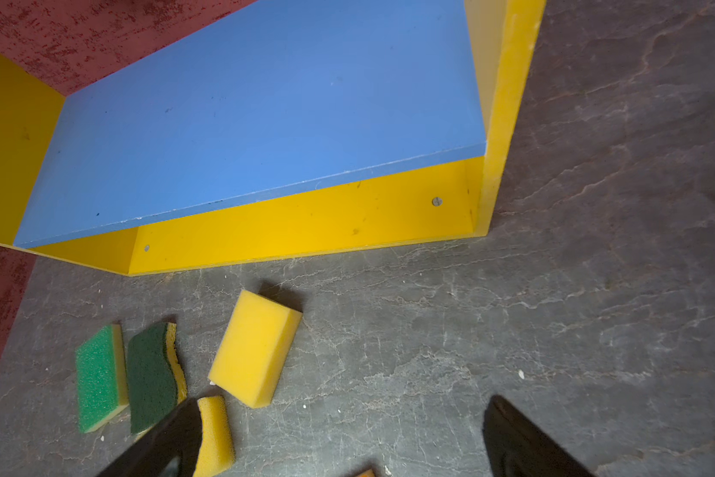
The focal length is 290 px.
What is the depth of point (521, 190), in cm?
28.1
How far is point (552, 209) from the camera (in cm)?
26.6
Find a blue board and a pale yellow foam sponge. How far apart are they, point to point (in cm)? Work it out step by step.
Blue board: pixel (309, 94), depth ≈ 21.8 cm
Pale yellow foam sponge: pixel (252, 352), depth ≈ 30.6 cm
Gap in the image plane ≈ 22.0 cm
Depth gap = 30.6 − 21.8 = 8.8 cm
Distance = √(gap in the image plane² + depth gap²) = √(22.0² + 8.8²) = 23.7 cm
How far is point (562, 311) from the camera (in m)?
0.242
